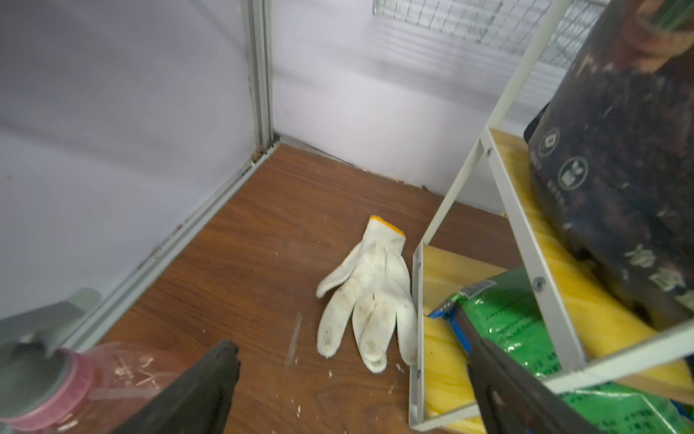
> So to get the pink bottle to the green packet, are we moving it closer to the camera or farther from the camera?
farther
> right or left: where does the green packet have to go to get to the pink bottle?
left
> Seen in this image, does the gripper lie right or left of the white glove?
left
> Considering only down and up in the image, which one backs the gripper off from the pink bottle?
up
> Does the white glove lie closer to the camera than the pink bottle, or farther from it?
farther
